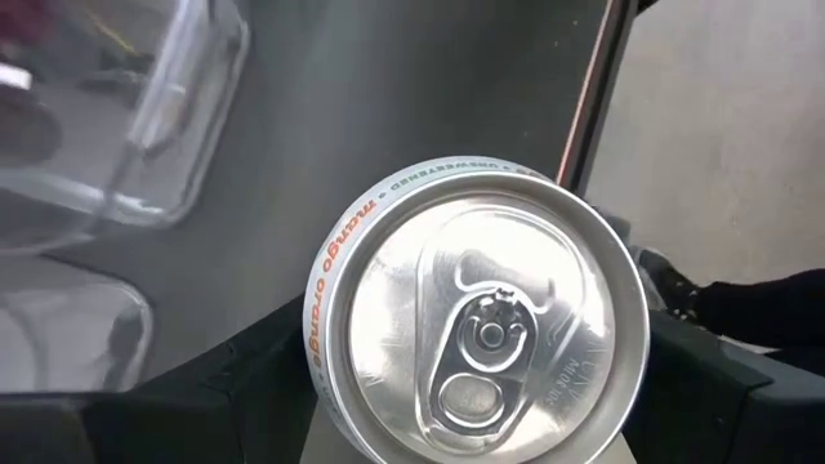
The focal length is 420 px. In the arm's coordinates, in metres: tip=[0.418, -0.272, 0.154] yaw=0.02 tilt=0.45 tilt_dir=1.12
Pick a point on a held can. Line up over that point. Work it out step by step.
Held can: at (478, 317)
Where the gripper would land: (454, 309)
Offset right in the image ~ -0.009 m, ignoring height (the point only appears right of the landing spot because of the viewpoint)
Offset up in the image ~ 0.004 m
Image right, in the arm's axes = (cos(yaw), sin(yaw)) = (cos(0.02), sin(0.02)) = (1.000, 0.020)
Image up, in the arm's axes = (-sin(yaw), cos(yaw)) = (-0.020, 1.000)
Move = offset right * image right + offset up * image up = -0.009 * (1.000, 0.020) + 0.004 * (-0.020, 1.000) = (-0.009, 0.004) m
New position = tip + move = (0.418, -0.272) + (-0.009, 0.004) = (0.409, -0.268) m
Length of the move = sqrt((-0.009)**2 + 0.004**2) = 0.010 m
Lined up before moving (within 0.02 m)? 0.010 < 0.02, so yes
